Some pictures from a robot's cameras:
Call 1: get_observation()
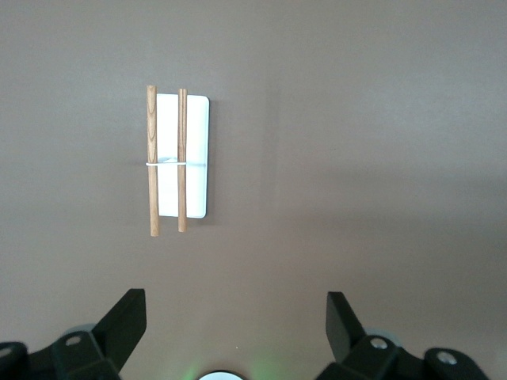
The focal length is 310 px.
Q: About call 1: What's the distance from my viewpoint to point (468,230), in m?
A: 0.625 m
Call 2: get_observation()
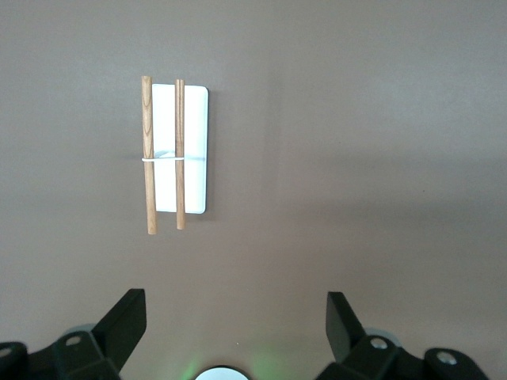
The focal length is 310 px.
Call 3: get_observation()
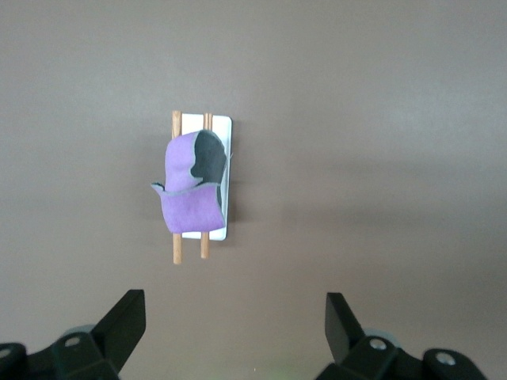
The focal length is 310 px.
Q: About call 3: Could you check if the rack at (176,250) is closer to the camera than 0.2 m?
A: no
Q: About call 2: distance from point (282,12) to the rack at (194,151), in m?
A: 0.290 m
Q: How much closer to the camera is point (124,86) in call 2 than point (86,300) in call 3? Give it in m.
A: 0.093 m
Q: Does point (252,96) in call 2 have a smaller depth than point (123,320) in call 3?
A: no
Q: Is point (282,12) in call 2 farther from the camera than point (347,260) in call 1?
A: no
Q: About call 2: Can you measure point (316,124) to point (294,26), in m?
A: 0.175 m
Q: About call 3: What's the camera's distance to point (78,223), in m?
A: 0.623 m
